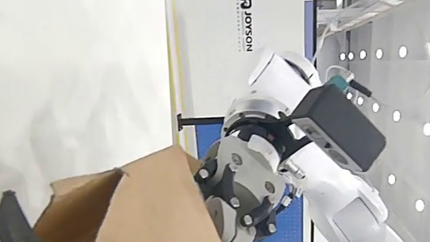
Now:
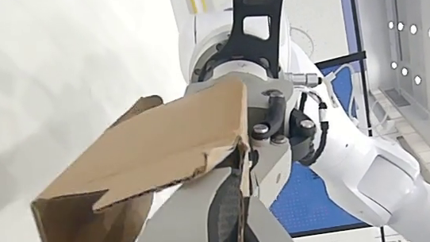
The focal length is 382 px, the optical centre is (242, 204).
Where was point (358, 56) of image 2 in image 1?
hidden
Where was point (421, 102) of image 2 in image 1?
hidden
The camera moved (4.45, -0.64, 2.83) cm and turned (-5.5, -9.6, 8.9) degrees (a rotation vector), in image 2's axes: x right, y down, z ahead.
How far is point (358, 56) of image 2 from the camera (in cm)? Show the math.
Same point in image 1: hidden, so can't triangulate
Depth by eye ≈ 277.5 cm
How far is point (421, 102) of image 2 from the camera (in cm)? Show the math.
Same point in image 1: hidden, so can't triangulate
Depth by eye ≈ 664.2 cm
